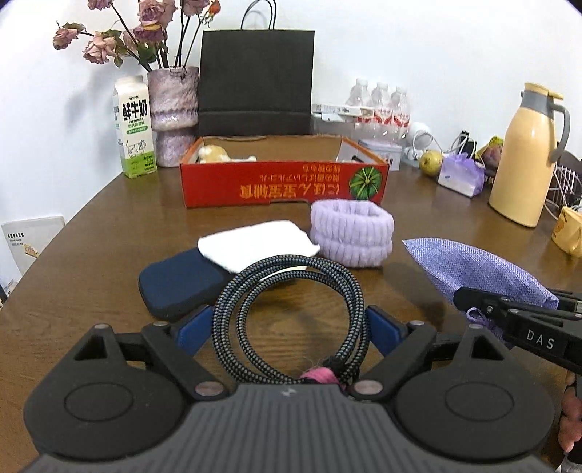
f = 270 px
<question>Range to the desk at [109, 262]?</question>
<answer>10.8 inches</answer>
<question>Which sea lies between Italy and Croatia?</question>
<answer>The Adriatic Sea</answer>
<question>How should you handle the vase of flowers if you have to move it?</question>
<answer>Keep it upright and move slowly.</answer>
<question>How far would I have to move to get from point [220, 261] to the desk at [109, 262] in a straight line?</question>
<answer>6.6 inches</answer>
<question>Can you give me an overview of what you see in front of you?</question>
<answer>I see a dark wooden table with several fabric bands and pieces of cloth on it, and my gripper is at the bottom and right edges of the view. Towards the back there are a red box, a black bag with handles, a vase of flowers and a green and white carton. Some clear bottles and a tall yellow jug with a dark handle stand towards the right.</answer>
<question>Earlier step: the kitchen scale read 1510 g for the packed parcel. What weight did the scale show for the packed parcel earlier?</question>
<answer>The scale showed 1510 g for the packed parcel.</answer>
